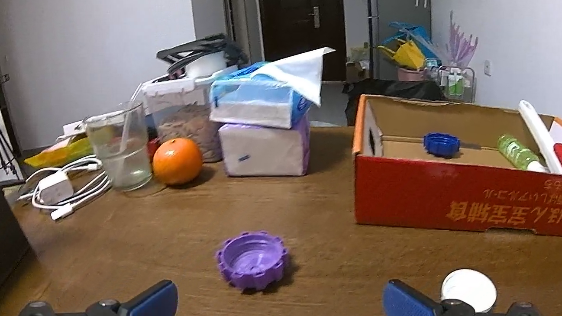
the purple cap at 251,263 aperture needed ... 5.3 centimetres
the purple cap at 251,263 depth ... 25.1 centimetres
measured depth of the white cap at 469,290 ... 19.3 centimetres
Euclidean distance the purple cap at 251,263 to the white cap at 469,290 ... 16.5 centimetres
